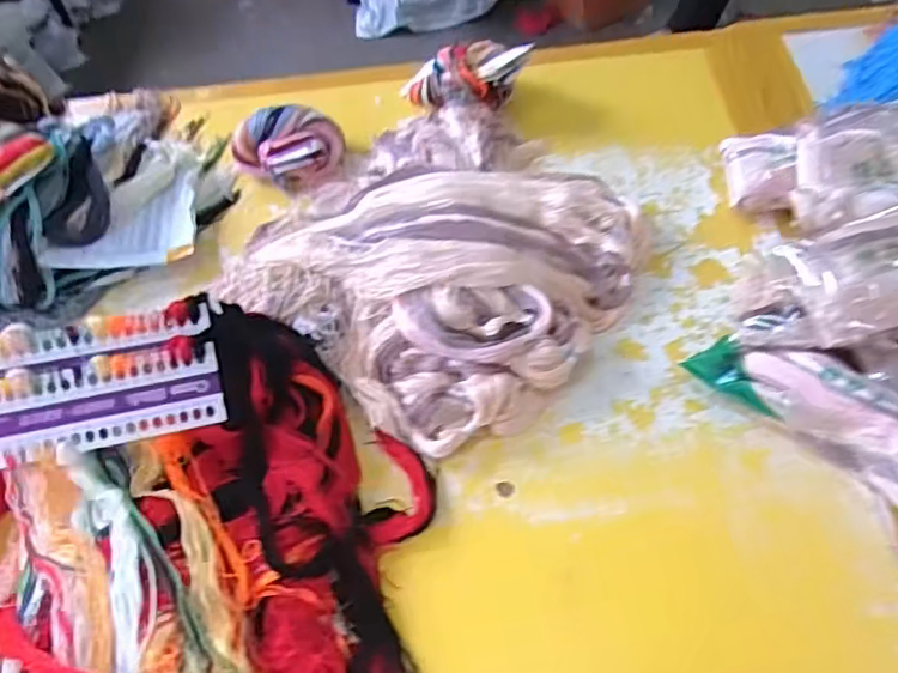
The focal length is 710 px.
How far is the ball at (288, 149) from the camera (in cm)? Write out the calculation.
Edges: (230, 148), (346, 148)
True span ≈ 18.8 cm
Span in pixels = 346 - 230 = 116 px
Distance = focal length × true span / span in pixels = 710 × 18.8 / 116 = 115.1 cm
